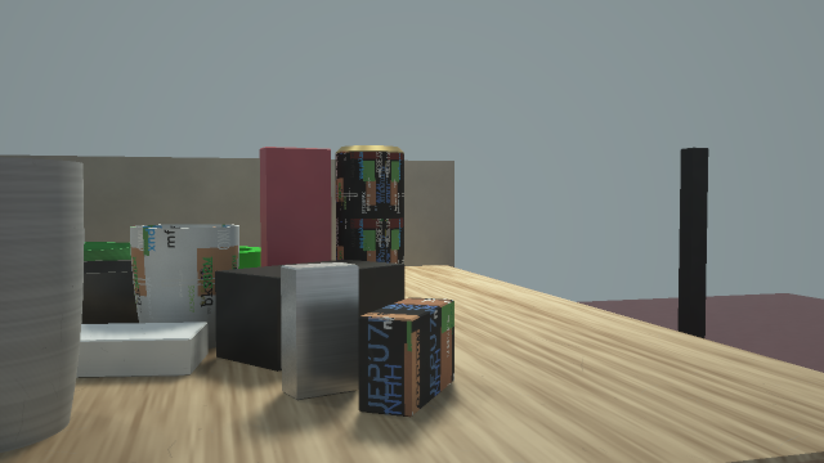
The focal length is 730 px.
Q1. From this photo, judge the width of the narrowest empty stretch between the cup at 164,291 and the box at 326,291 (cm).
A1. 11 cm.

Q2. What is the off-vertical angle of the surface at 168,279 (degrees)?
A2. 4°.

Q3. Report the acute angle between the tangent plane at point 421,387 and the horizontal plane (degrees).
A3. 90°.

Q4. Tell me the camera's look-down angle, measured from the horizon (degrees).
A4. 3°.

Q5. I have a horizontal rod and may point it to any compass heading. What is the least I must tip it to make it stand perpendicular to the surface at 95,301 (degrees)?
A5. 21°.

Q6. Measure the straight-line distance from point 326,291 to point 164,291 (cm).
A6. 15 cm.

